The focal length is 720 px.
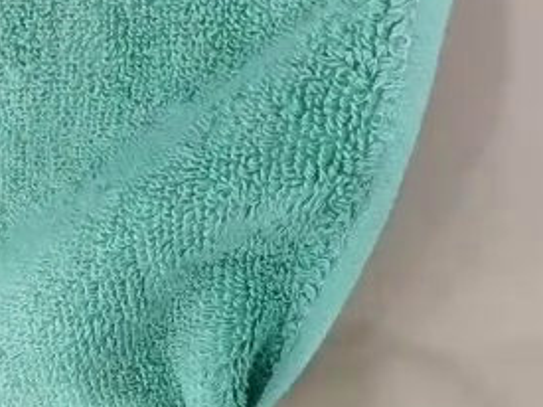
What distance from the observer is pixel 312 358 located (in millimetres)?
165

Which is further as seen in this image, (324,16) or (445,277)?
(445,277)

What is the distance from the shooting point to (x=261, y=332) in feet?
0.491

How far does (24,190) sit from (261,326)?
0.205ft

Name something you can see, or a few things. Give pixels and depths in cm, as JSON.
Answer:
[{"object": "towel", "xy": [36, 135], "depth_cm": 15.4}]

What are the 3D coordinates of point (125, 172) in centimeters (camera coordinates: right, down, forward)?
(-3.1, -0.7, 15.3)

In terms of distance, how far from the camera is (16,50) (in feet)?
0.486

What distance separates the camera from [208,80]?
0.147m

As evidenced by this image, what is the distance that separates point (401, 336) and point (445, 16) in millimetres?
73

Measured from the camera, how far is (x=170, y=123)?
0.150 m

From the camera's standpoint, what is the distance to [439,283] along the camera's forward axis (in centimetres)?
15.9

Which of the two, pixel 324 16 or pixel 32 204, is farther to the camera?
pixel 32 204

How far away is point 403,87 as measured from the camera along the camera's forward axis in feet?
0.457

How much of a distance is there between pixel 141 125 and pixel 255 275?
0.040 metres

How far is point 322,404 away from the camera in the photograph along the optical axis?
16.9cm

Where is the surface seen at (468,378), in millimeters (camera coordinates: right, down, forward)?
(48, 41, 165)

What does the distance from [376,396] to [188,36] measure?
0.094 meters
